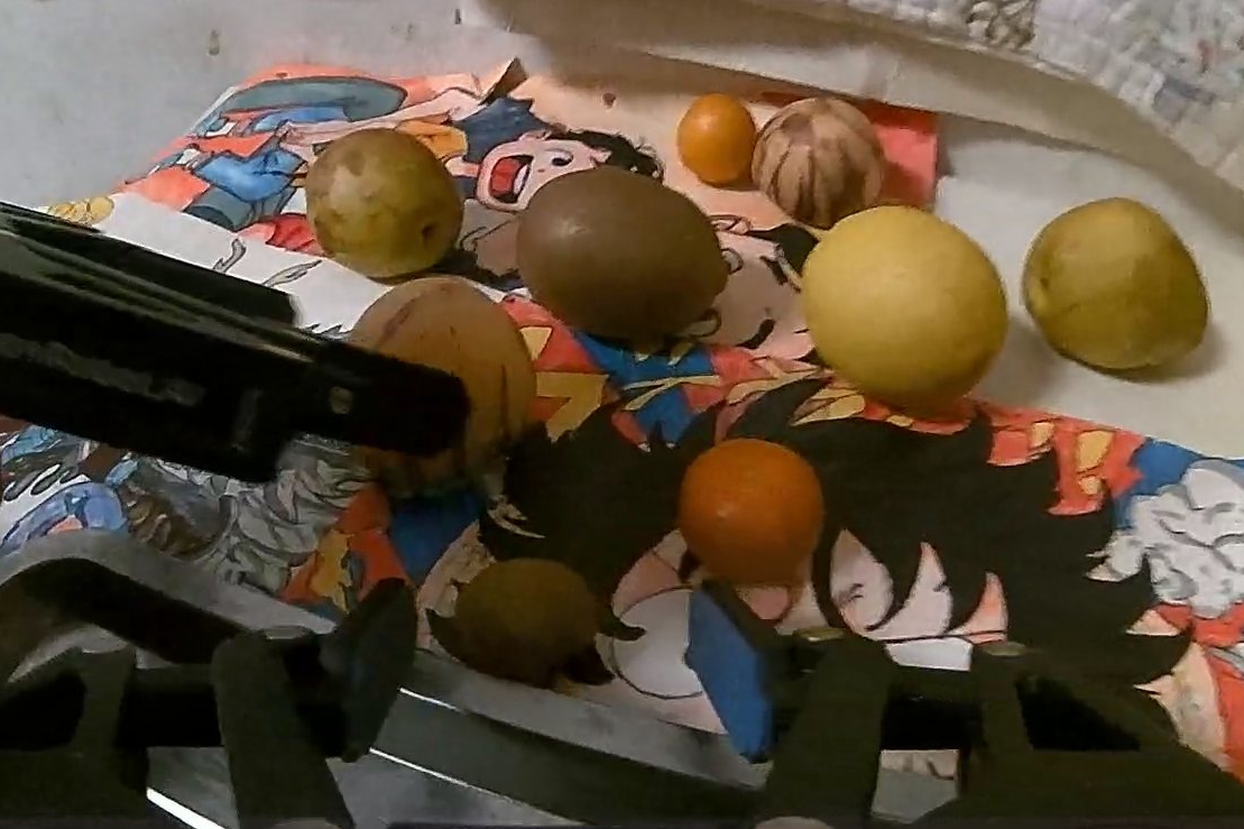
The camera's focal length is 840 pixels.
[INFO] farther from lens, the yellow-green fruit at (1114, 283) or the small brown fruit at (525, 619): the yellow-green fruit
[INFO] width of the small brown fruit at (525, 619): 1.2 inches
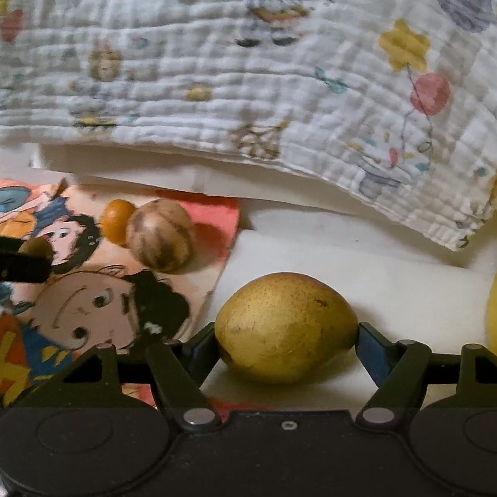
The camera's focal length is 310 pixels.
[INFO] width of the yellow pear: 2.1 inches
